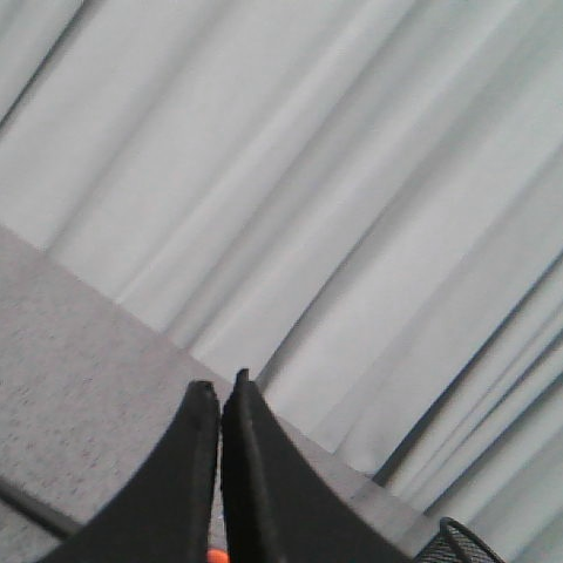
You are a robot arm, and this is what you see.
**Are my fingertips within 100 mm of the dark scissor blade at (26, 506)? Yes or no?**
no

